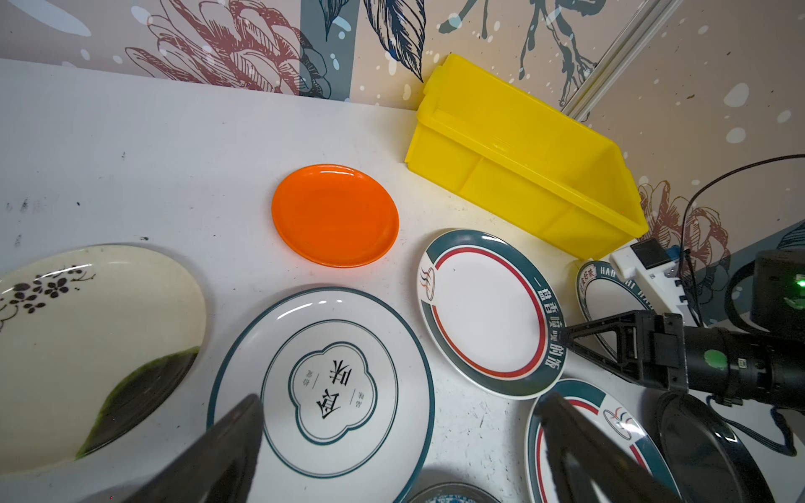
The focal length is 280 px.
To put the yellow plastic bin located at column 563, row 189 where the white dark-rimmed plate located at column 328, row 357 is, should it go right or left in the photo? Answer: left
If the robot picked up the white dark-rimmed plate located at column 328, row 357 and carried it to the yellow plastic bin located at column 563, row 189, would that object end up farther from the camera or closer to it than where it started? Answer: farther
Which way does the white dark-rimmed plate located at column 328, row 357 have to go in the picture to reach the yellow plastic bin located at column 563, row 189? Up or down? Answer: up
